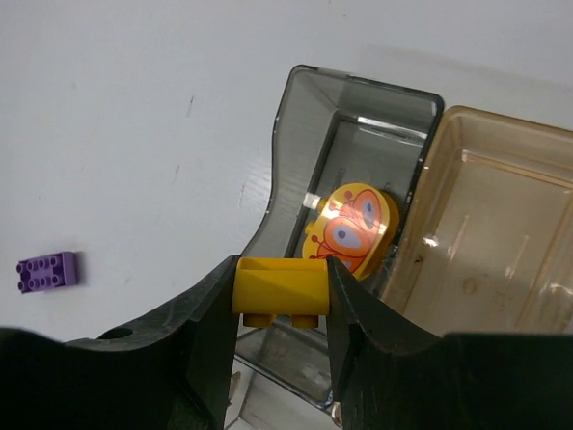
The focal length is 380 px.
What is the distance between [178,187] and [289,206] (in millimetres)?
109

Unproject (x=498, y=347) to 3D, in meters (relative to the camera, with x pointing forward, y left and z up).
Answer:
(0.032, -0.019, -0.012)

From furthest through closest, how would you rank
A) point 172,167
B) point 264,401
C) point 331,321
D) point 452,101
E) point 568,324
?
point 172,167 > point 264,401 > point 452,101 > point 568,324 > point 331,321

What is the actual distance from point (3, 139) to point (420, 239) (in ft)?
1.42

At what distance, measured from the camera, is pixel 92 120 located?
1.152ft

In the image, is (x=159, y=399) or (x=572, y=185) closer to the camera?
(x=159, y=399)

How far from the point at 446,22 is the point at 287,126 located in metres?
0.12

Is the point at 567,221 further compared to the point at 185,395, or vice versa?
the point at 567,221

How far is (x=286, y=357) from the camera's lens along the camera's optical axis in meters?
0.22

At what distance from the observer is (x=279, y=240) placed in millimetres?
248

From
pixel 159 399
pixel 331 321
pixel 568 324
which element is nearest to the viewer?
pixel 159 399

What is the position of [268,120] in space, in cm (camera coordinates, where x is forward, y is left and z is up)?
(27.5, 1.3, 6.8)

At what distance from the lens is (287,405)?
260 mm

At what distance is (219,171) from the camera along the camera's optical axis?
291 mm

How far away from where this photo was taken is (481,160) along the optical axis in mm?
214

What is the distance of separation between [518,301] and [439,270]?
0.145 ft

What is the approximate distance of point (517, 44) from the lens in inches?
8.27

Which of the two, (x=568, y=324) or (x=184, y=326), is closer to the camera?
(x=184, y=326)

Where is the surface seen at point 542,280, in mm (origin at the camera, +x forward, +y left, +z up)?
(199, -139, -35)

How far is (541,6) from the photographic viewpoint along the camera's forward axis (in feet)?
0.68

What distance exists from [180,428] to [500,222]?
200mm

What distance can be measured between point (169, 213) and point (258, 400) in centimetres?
15.8

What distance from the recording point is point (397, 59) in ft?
0.78
